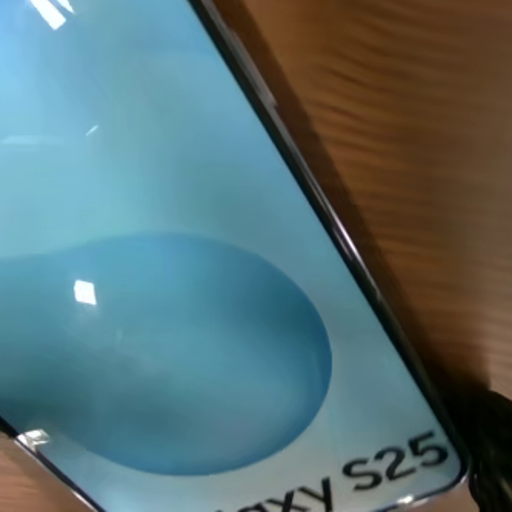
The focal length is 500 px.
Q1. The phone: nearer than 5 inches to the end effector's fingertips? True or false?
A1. True.

